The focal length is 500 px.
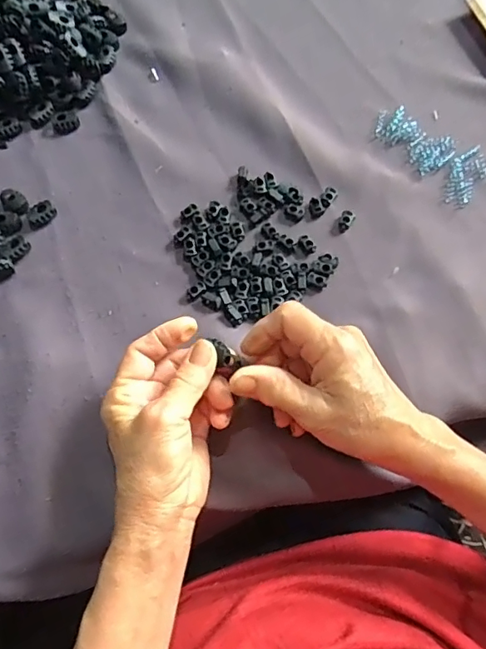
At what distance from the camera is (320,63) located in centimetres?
45.5

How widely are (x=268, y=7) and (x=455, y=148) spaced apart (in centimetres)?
22.2

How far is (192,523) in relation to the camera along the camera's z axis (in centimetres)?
29.5

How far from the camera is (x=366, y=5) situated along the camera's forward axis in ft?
1.561

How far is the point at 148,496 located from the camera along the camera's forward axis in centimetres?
26.8

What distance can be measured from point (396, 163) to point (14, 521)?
385mm

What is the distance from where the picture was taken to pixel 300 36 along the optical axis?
0.466 m

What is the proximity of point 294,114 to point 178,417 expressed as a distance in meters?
0.282

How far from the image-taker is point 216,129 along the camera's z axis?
429mm

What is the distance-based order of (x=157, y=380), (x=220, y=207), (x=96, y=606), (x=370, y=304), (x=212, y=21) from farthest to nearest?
(x=212, y=21)
(x=220, y=207)
(x=370, y=304)
(x=157, y=380)
(x=96, y=606)

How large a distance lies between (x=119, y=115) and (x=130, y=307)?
0.177m

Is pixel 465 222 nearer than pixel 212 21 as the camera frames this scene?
Yes

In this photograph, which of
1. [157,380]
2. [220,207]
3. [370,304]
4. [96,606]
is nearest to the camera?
[96,606]

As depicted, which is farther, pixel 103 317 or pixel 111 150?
pixel 111 150

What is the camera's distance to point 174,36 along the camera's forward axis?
46.8 centimetres

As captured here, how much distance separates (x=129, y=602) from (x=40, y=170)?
334 millimetres

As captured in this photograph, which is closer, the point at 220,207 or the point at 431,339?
the point at 431,339

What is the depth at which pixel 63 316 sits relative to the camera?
1.226 feet

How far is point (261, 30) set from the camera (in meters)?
0.469

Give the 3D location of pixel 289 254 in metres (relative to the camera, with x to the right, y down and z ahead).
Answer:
(0.035, -0.053, 0.382)

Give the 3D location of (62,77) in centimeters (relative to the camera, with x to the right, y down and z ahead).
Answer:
(-15.3, -20.9, 44.1)

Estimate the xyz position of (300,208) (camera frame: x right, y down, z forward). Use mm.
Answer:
(45, -90, 396)

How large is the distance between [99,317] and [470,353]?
266mm
